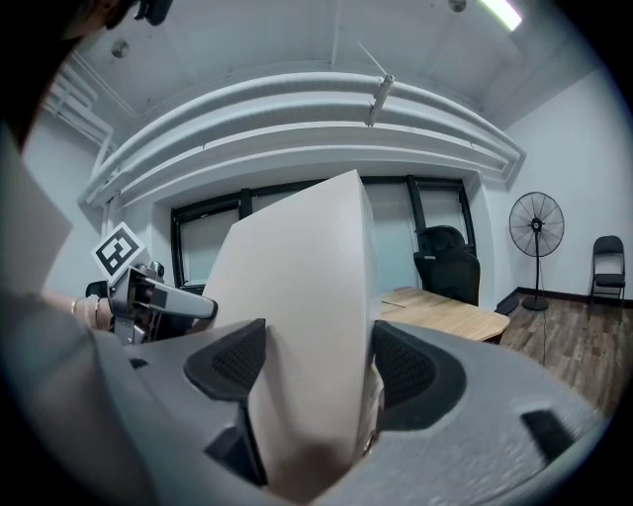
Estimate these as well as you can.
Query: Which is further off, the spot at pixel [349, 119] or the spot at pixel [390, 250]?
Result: spot at pixel [390, 250]
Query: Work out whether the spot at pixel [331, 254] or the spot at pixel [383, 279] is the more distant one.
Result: spot at pixel [383, 279]
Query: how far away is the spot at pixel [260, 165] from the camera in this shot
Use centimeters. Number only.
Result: 102.1
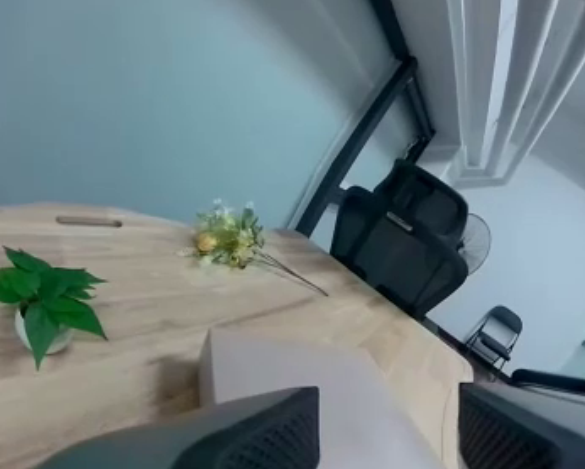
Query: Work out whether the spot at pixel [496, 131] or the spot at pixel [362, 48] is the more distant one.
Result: spot at pixel [496, 131]
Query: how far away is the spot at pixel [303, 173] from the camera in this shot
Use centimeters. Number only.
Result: 135.4
